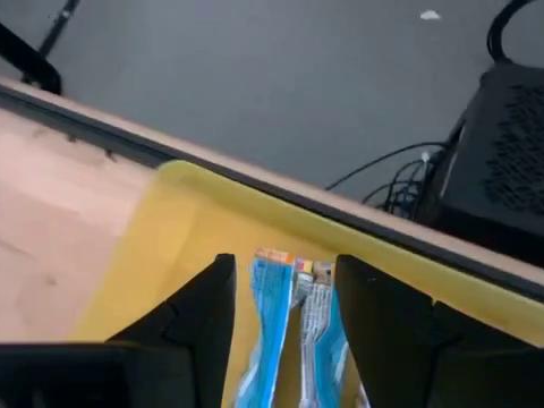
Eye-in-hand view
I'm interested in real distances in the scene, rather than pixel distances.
How far are the spot at 300,17 and the spot at 257,246 from each other? approximately 50.6 inches
Compute the depth of the spot at 257,246 in camera coordinates. approximately 10.8 inches
Quick one: depth of the spot at 235,124? approximately 50.2 inches
The spot at 18,294 — depth? approximately 12.0 inches
